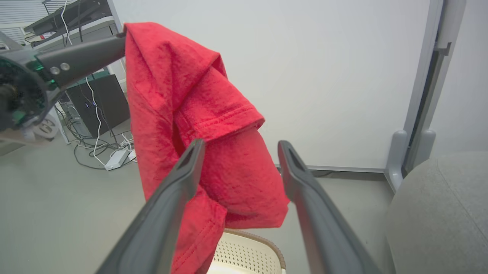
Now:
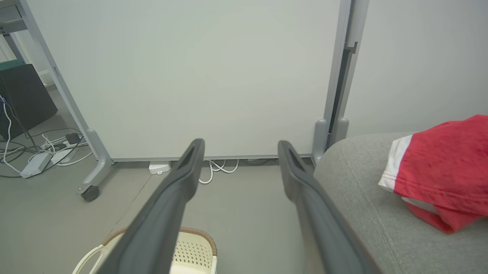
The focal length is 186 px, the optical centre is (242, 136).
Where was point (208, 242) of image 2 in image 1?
[275, 253]
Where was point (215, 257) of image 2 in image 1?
[283, 270]
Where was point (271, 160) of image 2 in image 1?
[333, 172]
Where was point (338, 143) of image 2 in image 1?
[432, 160]
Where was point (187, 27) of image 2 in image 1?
[257, 37]
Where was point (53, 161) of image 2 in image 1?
[130, 157]
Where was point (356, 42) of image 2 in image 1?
[449, 42]
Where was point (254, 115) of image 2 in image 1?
[319, 123]
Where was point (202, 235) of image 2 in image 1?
[268, 244]
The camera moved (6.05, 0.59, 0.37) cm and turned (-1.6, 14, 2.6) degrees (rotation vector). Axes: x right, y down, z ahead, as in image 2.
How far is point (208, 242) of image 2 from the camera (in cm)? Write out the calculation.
In image 1: (275, 253)
Lens distortion: small
Without the rotation = (275, 253) rotated by (1.6, -14, -2.6) degrees = (234, 244)
Parallax in x = 234 - 208 = 26 px
Pixels from centre = 234 - 242 = -8 px
Depth = (focal length * move right - pixels from centre * move ahead) / parallax = (186 * 6.05 - (-8) * 0.37) / 26 = (1125.3 - (-2.96)) / 26 = 1128.26 / 26 = 43.4 cm
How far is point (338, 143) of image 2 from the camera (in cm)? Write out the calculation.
In image 1: (432, 160)
Lens distortion: too large to triangulate
Depth ≈ 43.2 cm
